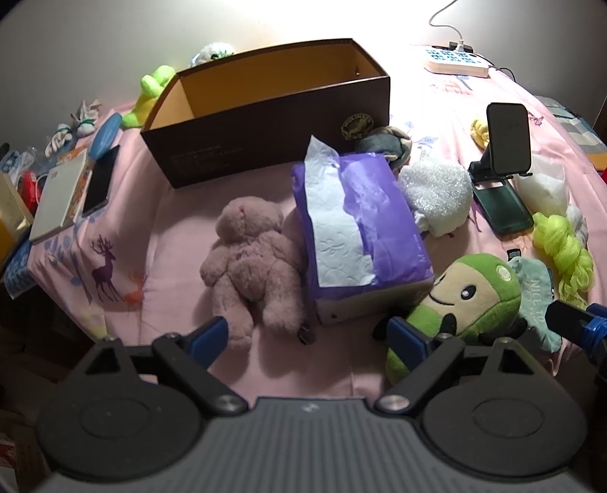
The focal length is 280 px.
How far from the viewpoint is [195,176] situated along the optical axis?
36.9cm

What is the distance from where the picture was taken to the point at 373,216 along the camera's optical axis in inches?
9.12

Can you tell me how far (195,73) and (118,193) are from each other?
258 millimetres

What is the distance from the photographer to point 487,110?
0.776 ft

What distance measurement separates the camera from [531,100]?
17.22 inches

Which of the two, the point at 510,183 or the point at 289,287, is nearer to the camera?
the point at 289,287

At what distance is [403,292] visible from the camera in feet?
0.71

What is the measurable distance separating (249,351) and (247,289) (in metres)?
0.06

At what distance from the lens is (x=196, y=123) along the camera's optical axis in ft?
0.94

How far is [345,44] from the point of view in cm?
40.2

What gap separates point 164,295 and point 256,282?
0.425 ft

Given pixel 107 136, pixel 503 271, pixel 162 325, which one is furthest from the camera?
pixel 107 136

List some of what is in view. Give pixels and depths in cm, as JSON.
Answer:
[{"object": "pink bear", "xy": [252, 262], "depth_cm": 25.2}, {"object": "tissue pack", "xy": [360, 242], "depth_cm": 21.5}]

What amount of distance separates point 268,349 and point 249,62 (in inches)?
18.22

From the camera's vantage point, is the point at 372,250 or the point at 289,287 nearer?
the point at 372,250

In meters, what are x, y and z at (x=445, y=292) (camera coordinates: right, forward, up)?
(0.102, 0.200, -0.031)

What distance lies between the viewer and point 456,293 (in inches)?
7.54

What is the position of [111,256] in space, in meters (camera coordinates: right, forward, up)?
(-0.338, 0.385, -0.008)
